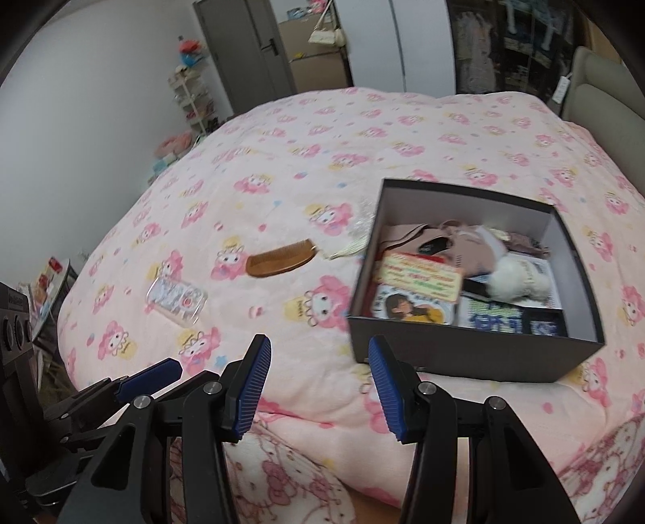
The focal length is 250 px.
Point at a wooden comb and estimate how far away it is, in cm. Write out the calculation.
Position in the image: (280, 262)
Edge pixels: (245, 270), (316, 250)
Apparent size = √((316 − 245)² + (270 − 250)²) = 74 px
Physical size ≈ 12.5 cm
Depth = focal length × physical size ÷ apparent size = 250 × 12.5 ÷ 74 = 42.2 cm
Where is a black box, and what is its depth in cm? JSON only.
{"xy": [475, 351], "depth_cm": 19.2}
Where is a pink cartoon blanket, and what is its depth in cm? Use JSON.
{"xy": [362, 133], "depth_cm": 65.8}
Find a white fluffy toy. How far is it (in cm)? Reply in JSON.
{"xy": [519, 278], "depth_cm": 22.6}
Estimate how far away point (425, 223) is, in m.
0.368
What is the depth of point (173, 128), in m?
1.757
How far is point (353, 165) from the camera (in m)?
0.544
